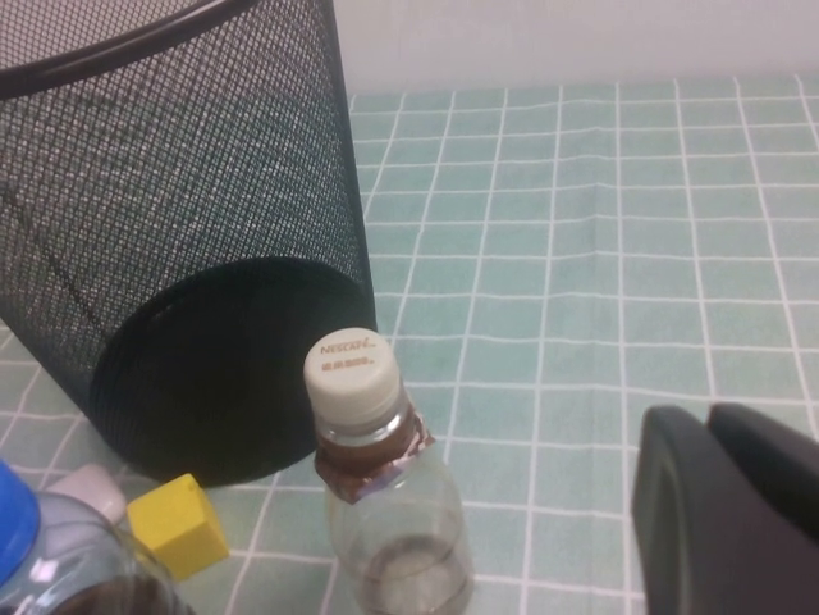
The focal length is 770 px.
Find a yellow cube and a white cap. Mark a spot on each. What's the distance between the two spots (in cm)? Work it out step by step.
Yellow cube: pixel (174, 522), depth ≈ 42.0 cm
White cap: pixel (351, 365), depth ≈ 31.0 cm
Offset in the image plane ≈ 13.6 cm
Depth offset = 42.0 - 31.0 = 11.0 cm
Distance = sqrt(offset in the image plane^2 + depth offset^2) = sqrt(13.6^2 + 11.0^2) = 17.5 cm
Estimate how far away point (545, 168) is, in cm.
68.8
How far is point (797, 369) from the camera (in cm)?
48.4
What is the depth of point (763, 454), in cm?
10.1
